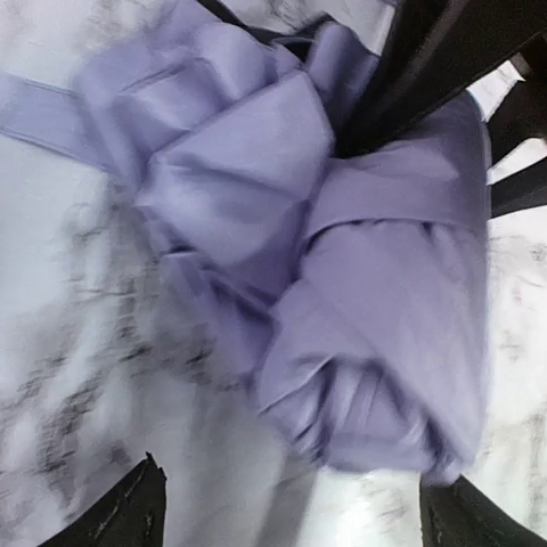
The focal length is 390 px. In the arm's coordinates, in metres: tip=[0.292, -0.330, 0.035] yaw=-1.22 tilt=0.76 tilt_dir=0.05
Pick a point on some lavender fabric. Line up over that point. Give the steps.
Lavender fabric: pixel (334, 272)
Going straight down, the gripper lands at: (269, 463)
Offset right in the image ≈ 0.003 m
Offset up in the image ≈ 0.050 m
Image right, in the arm's axes = (cos(yaw), sin(yaw)) = (cos(-1.22), sin(-1.22)) = (0.344, -0.939)
Image up, in the arm's axes = (-sin(yaw), cos(yaw)) = (0.939, 0.344)
Move = offset right × image right + offset up × image up = 0.003 × (0.344, -0.939) + 0.050 × (0.939, 0.344) = (0.048, 0.014) m
New position = tip + move = (0.292, -0.330) + (0.048, 0.014) = (0.340, -0.316) m
Length of the move = √(0.048² + 0.014²) = 0.050 m
Lined up already (within 0.02 m)? 0.050 ≥ 0.02, so no
